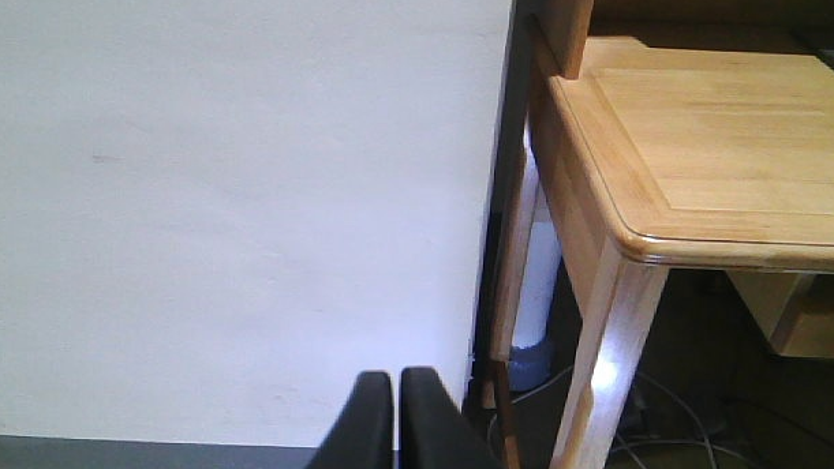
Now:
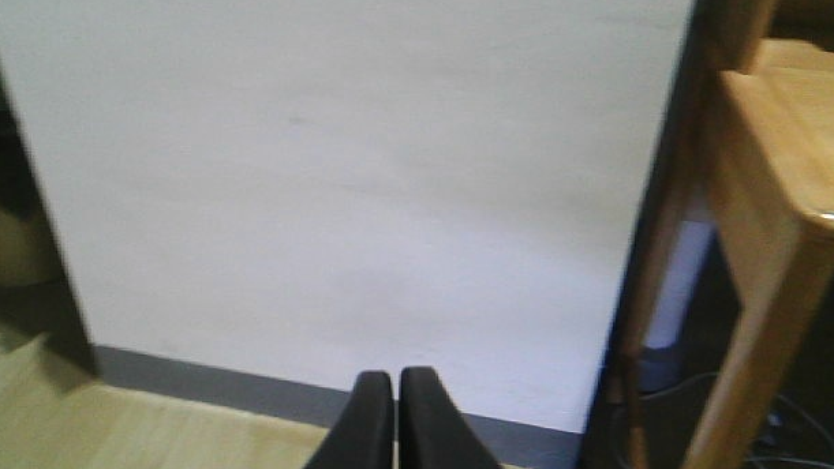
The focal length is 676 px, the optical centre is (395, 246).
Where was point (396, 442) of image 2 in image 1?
on the gripper
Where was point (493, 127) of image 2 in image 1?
[323, 150]
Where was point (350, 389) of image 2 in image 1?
[209, 440]
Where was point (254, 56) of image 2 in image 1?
[35, 89]
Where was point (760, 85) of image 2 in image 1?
[586, 90]
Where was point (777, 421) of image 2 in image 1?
[644, 405]
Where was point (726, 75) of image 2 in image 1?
[554, 81]
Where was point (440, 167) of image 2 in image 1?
[271, 196]
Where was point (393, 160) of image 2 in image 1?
[218, 193]
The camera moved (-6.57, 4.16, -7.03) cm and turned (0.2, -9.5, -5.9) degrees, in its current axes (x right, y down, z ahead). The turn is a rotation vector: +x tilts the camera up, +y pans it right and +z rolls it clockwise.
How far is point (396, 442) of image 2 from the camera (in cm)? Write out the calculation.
Same point in image 1: it moves with the camera, so can't triangulate
Depth by eye: about 10.2 cm
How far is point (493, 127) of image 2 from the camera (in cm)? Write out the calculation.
Same point in image 1: (323, 150)
Lens distortion: small
Without the rotation = (323, 150) rotated by (-0.2, 9.5, 5.9) degrees = (445, 152)
Shift in x = 445 - 493 = -48 px
Pixels from centre = 445 - 395 = 50 px
Depth = (focal length * move right - pixels from centre * move ahead) / shift = (676 * (-6.57) - 50 * (-7.03)) / (-48) = (-4441.32 - (-351.5)) / (-48) = -4089.82 / (-48) = 85.2 cm
